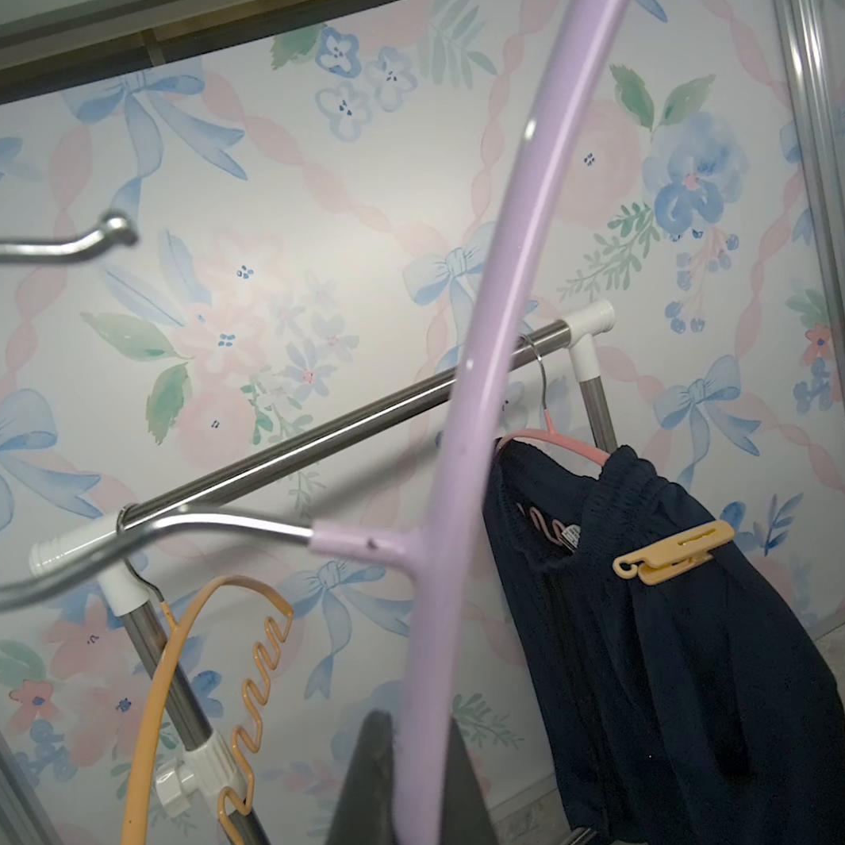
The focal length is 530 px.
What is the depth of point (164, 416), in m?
0.59
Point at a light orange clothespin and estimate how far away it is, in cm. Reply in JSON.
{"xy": [676, 554], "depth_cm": 31.0}
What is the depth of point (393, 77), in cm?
61.8
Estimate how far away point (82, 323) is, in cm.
56.4
